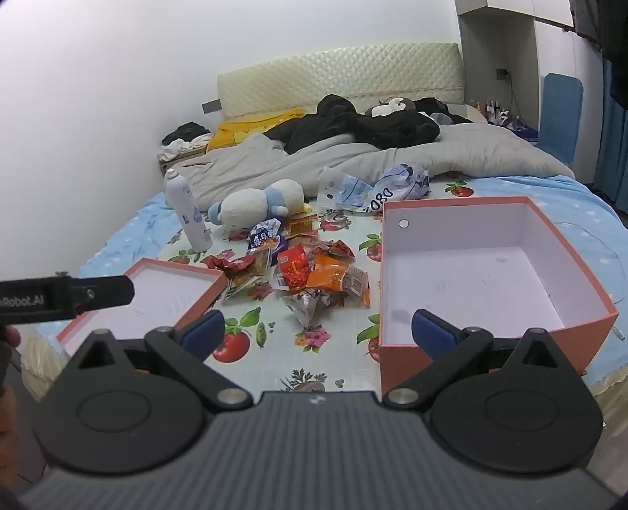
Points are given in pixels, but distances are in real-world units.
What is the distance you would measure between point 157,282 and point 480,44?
2398mm

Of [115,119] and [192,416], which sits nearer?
[192,416]

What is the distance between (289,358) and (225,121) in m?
2.185

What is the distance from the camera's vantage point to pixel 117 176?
59.51 inches

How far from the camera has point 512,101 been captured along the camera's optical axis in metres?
1.655

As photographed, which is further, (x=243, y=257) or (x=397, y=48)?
(x=397, y=48)

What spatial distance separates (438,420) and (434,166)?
883mm

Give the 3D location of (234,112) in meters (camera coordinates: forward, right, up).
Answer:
(2.021, -0.644, 1.005)

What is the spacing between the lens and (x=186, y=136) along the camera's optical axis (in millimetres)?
1991

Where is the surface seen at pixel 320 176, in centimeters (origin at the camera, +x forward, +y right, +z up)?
(82.7, 0.5, 19.2)

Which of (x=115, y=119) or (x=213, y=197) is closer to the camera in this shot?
(x=213, y=197)

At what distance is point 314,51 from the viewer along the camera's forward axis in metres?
1.794

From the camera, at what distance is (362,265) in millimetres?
587

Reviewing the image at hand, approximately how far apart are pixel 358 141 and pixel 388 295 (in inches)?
29.25

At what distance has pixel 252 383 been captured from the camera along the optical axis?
382 millimetres

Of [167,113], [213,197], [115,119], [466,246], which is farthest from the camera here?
[167,113]

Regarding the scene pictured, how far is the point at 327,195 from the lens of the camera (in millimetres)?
810

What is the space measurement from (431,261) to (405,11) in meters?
2.010

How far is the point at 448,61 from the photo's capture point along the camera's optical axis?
1.645 meters

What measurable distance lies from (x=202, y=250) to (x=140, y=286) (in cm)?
19.9

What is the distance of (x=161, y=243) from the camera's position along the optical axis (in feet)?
2.696

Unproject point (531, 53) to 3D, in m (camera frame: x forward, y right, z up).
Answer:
(1.204, 1.399, 1.245)

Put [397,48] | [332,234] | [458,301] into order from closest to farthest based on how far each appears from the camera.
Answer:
[458,301], [332,234], [397,48]
